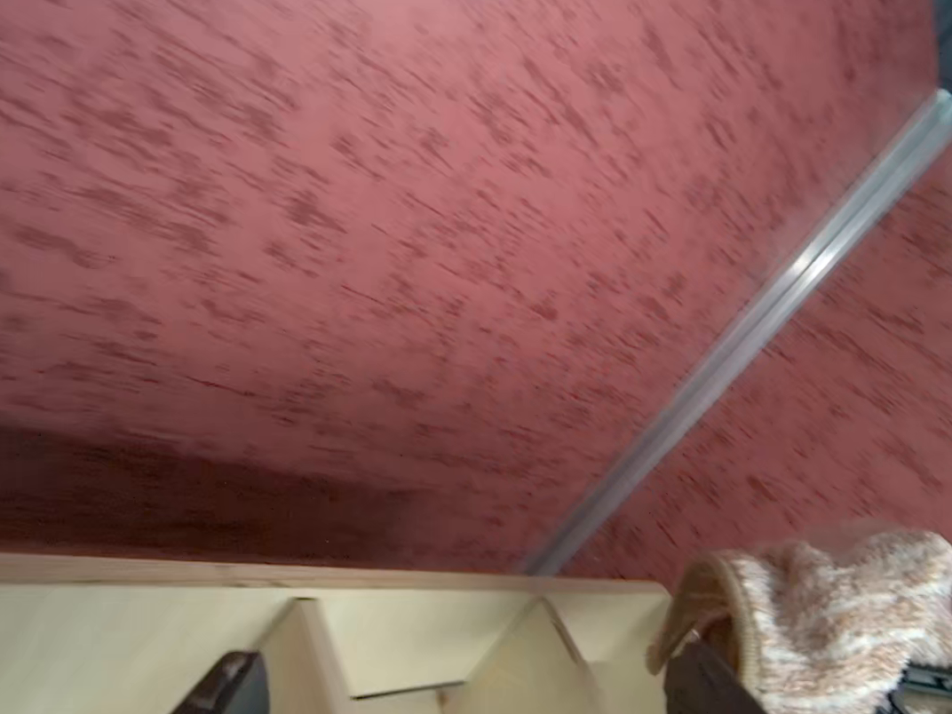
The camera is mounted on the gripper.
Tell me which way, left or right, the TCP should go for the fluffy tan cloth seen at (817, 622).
Confirmed: right.
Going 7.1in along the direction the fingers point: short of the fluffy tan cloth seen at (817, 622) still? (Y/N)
N.
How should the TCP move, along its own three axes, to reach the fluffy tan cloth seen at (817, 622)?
Go 5.3in to the right, 4.2in down and 3.7in forward.
